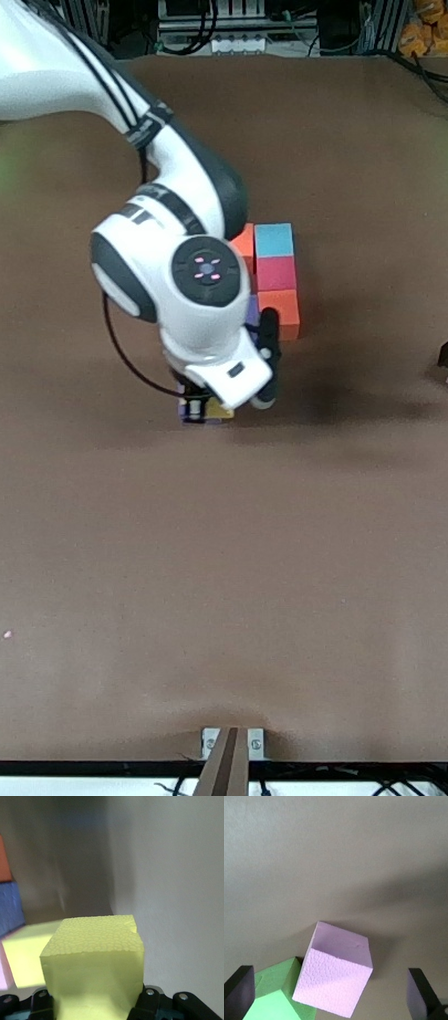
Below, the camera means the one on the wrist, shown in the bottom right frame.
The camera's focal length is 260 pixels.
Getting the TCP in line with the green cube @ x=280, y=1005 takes 5.6 cm left and 6.5 cm down.
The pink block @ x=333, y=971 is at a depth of 23.5 cm.
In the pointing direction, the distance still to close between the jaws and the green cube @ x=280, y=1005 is 8.3 cm.
